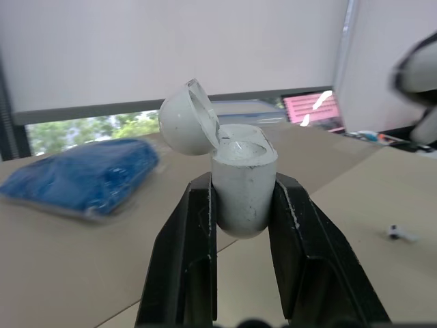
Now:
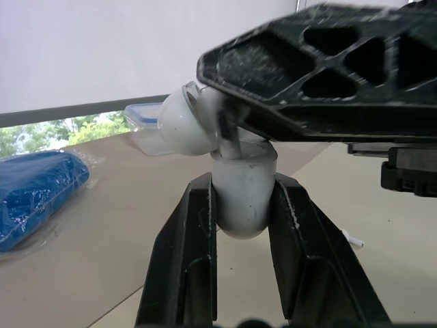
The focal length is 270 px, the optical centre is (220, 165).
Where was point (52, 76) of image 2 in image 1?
[117, 75]
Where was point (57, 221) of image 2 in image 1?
[136, 197]
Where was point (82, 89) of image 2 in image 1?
[141, 87]
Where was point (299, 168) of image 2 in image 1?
[349, 168]
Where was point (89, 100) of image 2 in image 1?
[146, 98]
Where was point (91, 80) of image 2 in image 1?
[149, 79]
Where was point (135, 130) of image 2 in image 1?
hidden
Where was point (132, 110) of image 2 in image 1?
hidden
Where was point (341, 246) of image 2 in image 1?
on the gripper
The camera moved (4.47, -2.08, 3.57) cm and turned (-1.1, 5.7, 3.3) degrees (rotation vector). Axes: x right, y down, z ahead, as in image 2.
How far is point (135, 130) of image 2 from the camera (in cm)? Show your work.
Match in image 1: hidden, so can't triangulate
Depth by eye ≈ 50.3 cm
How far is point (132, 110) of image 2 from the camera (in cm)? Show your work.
Match in image 1: hidden, so can't triangulate
Depth by eye ≈ 50.6 cm
